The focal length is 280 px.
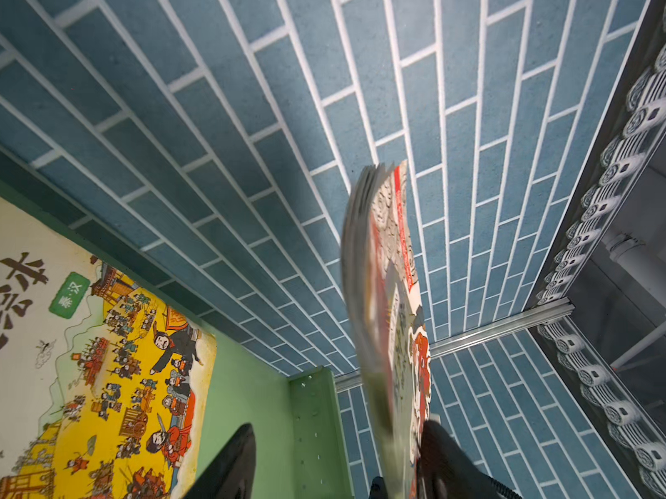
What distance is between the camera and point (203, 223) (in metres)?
0.369

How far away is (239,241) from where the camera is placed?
400 mm

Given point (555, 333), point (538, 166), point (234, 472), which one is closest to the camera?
point (234, 472)

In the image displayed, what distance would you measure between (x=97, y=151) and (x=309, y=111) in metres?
0.212

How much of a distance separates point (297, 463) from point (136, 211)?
0.406m

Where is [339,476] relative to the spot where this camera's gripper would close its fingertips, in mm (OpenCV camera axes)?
(9, 253, 295)

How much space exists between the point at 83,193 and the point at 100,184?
0.92 inches

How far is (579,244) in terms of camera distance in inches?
21.98

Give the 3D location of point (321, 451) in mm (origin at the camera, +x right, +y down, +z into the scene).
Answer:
(-18, 297, 415)

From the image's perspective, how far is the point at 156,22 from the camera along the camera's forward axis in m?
0.233

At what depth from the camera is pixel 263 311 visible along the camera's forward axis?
525 millimetres

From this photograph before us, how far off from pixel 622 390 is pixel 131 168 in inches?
39.53

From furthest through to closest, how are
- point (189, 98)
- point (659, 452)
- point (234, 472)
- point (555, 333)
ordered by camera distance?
point (555, 333), point (659, 452), point (189, 98), point (234, 472)

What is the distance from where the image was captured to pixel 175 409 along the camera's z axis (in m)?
0.246

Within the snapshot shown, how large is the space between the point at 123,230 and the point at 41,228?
16.7 cm

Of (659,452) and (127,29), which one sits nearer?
(127,29)

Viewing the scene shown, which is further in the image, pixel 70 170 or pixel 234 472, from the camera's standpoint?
pixel 70 170

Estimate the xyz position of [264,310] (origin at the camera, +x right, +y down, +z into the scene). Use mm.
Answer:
(-129, 111, 524)

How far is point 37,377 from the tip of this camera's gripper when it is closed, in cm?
19.8

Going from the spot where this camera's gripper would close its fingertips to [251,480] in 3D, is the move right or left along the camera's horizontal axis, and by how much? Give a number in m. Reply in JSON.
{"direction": "left", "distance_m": 0.026}

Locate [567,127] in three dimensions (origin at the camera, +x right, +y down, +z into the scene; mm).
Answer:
(298, -143, 363)

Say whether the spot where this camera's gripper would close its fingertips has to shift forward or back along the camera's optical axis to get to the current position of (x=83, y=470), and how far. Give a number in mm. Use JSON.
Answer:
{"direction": "forward", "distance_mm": 80}

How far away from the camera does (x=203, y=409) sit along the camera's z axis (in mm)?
272

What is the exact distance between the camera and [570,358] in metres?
0.678

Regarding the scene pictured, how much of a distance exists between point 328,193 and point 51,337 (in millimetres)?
286

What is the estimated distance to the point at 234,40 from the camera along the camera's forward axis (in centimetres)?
25.1

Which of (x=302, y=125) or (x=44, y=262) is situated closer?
(x=44, y=262)
